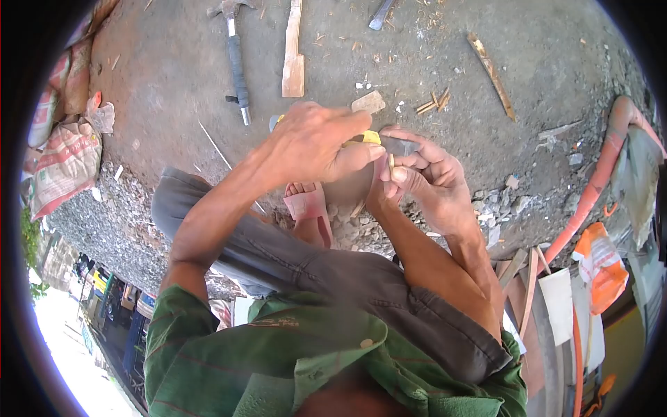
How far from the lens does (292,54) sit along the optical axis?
0.296m

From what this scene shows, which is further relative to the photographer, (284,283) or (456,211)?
(284,283)

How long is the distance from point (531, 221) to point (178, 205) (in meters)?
1.029

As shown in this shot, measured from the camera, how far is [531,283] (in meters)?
0.694

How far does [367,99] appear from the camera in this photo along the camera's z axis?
1.216 feet

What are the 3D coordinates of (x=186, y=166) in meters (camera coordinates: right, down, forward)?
(-0.486, -0.137, 0.506)

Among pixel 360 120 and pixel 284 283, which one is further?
pixel 284 283

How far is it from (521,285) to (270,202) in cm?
125.6

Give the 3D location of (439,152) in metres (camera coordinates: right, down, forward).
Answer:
(0.094, -0.060, 0.198)

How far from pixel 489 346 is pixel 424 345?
7.0 centimetres

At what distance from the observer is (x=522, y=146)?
0.403 metres

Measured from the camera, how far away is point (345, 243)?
2.315ft

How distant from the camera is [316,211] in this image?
0.550 metres

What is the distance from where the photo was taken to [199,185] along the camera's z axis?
0.307 meters

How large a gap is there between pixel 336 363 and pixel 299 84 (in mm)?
414

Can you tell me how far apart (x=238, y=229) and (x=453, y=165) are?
0.317m

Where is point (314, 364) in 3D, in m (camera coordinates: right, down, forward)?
(-0.020, 0.094, 0.106)

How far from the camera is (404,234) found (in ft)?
1.206

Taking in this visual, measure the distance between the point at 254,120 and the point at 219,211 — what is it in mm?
276

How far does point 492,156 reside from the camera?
44.1 centimetres
